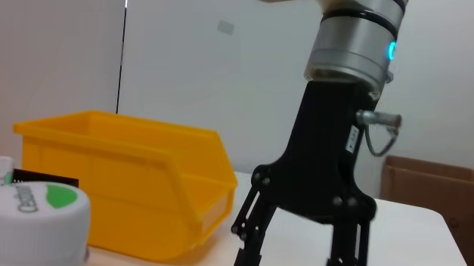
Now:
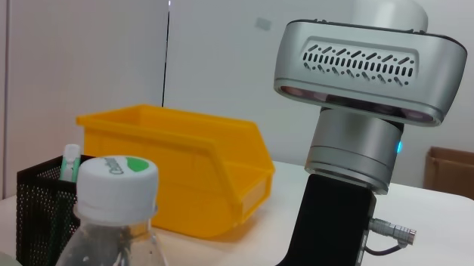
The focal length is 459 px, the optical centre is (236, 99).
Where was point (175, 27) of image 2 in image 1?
[132, 28]
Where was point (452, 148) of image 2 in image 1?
[407, 157]
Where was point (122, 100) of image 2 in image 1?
[70, 105]
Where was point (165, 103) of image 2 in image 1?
[119, 110]
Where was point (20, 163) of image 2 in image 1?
out of view
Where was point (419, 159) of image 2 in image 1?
[376, 168]
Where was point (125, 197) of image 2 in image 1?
[40, 244]
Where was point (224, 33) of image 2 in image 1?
[184, 36]
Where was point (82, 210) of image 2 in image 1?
out of view
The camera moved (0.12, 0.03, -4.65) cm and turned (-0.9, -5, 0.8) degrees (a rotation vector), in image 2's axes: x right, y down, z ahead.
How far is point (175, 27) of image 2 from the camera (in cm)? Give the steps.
Match in image 1: (132, 28)
Lens distortion: small
Corrected for the turn = (132, 28) rotated by (0.9, 5, -0.8) degrees = (172, 23)
Shift in y = 23 − 27 = -4 px, too small to triangulate
Depth by eye ≈ 95.2 cm
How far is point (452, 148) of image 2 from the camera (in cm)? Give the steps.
Match in image 1: (407, 157)
Lens distortion: small
Corrected for the turn = (407, 157) rotated by (0.9, 5, -0.8) degrees = (455, 149)
Shift in x = 455 − 452 = 3 px, too small to triangulate
Depth by eye ≈ 271.1 cm
